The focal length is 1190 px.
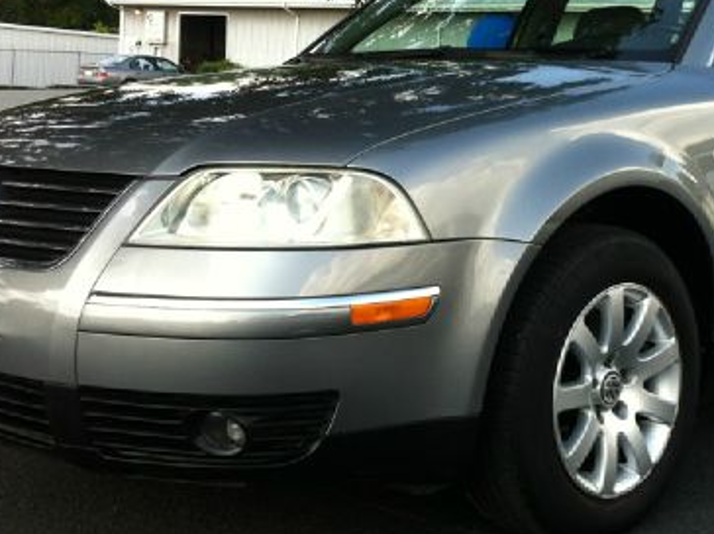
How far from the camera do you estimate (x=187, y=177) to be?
2572 mm

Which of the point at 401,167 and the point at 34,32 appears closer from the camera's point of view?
the point at 401,167

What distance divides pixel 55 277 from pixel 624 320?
1.38 m

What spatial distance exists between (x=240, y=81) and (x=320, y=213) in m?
1.03

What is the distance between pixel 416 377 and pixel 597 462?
67 cm

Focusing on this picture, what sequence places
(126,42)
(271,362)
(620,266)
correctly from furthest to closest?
(126,42) > (620,266) > (271,362)

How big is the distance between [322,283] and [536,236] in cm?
54

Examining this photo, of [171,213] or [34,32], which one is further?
[34,32]

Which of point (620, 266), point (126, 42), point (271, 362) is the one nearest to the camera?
point (271, 362)

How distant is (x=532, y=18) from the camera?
3.83m

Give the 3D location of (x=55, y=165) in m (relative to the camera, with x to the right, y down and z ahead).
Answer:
(-0.68, -0.23, 2.75)

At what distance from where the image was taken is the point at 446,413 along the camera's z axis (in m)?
2.58

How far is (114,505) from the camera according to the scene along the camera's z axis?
3.31 m

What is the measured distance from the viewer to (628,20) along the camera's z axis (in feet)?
11.5

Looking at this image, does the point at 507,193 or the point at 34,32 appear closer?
the point at 507,193

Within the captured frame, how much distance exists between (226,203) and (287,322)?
12.2 inches

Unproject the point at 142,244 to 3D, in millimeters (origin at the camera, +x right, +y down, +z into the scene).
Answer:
(-444, -48, 2521)

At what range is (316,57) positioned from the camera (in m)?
4.09

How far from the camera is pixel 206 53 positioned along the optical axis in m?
38.9

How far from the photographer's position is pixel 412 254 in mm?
2509

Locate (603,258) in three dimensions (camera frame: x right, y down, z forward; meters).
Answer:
(0.59, -0.02, 2.83)

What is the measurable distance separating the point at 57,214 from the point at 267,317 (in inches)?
23.1

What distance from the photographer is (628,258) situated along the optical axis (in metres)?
2.90
